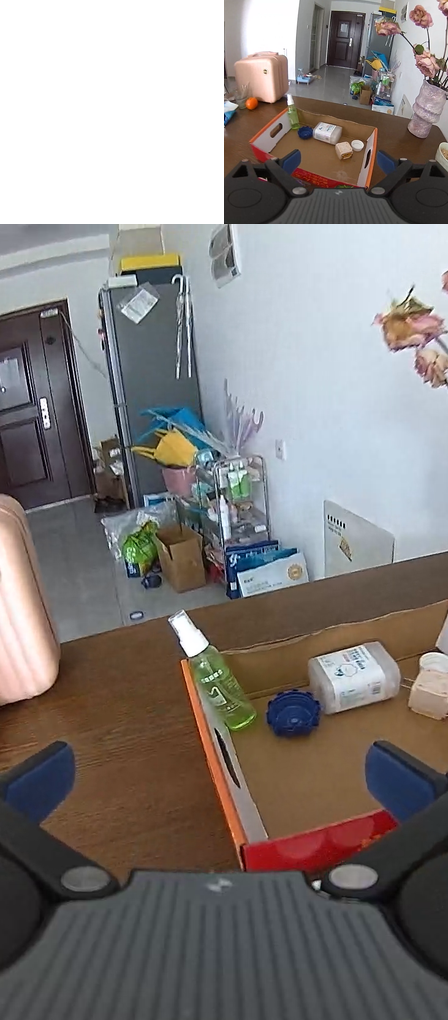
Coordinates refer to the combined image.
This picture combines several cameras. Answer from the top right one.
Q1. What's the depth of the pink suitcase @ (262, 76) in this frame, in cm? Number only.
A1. 53.3

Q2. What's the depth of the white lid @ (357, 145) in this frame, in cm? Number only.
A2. 43.1

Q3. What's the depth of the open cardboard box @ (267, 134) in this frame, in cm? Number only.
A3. 37.4

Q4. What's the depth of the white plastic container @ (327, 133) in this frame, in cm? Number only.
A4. 42.7

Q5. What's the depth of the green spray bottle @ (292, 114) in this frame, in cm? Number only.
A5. 46.2

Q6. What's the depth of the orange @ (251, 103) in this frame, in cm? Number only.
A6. 54.7

